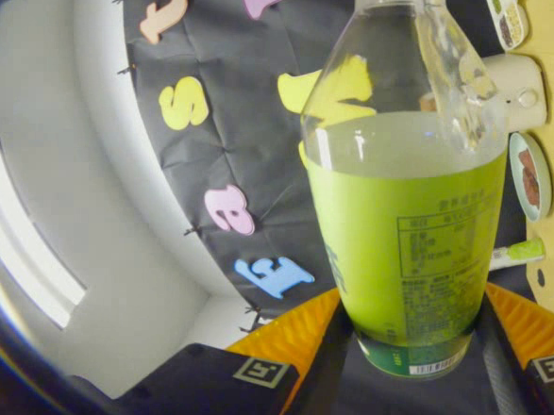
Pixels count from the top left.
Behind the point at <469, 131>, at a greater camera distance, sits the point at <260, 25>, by 27.6 in.
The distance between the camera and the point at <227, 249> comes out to 54.6 in.
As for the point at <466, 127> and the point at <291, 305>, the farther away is the point at <291, 305>.
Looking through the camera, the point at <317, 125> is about 3.2 in away.
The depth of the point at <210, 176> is 46.3 in.
